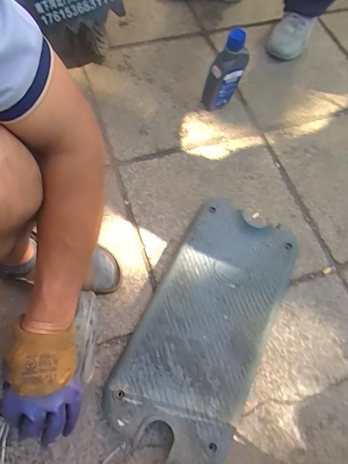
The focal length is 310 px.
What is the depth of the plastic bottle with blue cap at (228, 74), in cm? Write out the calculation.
Edges: (244, 31), (208, 111)
True size ≈ 22.0 cm
Size in pixels = √((244 - 208)² + (111 - 31)²) = 88 px
Distance = focal length · true size / size in pixels = 310 · 22.0 / 88 = 77.5 cm
